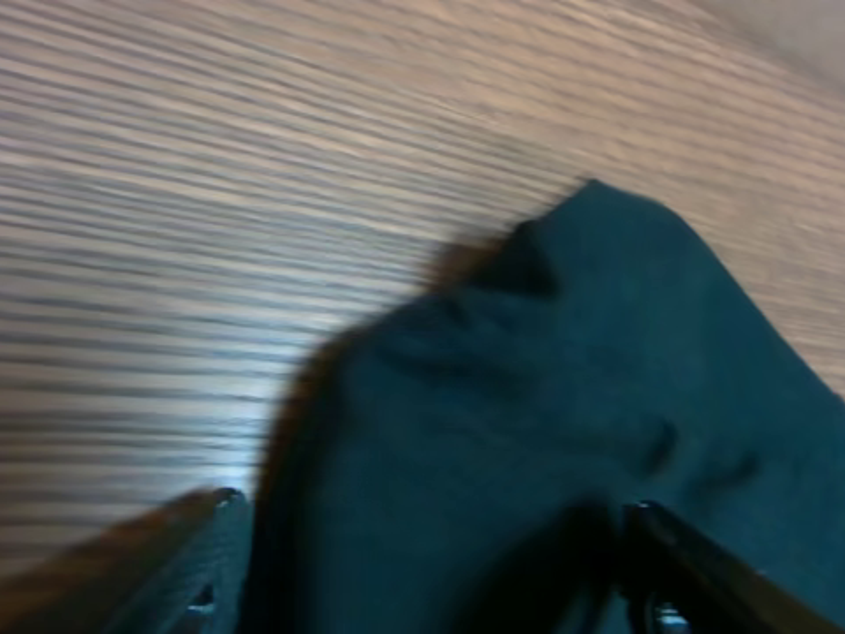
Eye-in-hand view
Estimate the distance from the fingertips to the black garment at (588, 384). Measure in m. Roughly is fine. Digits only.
0.06

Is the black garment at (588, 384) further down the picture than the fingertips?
no

